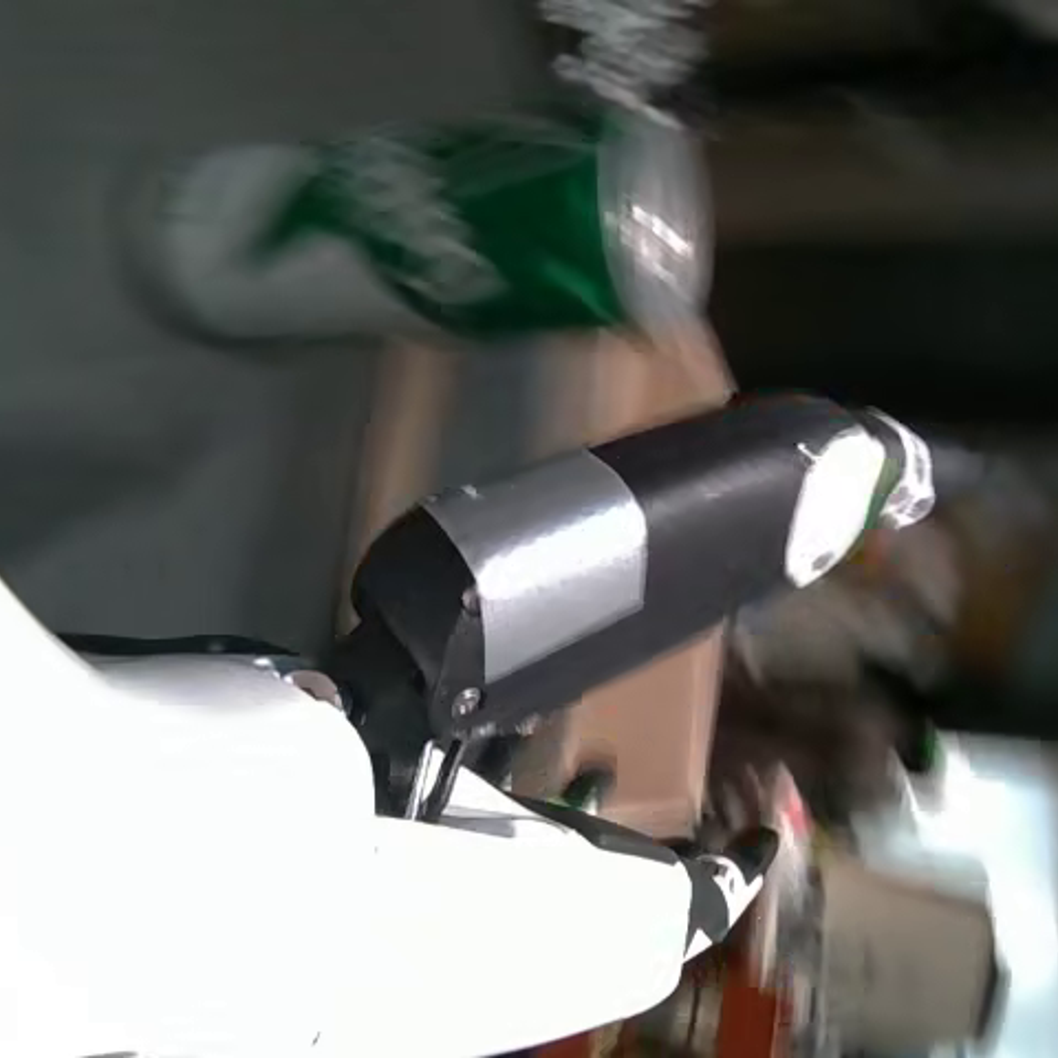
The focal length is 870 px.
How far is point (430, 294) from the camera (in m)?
0.199
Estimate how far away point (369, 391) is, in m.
0.325
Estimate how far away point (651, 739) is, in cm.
45.1
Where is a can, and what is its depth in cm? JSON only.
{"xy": [565, 219], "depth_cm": 18.0}
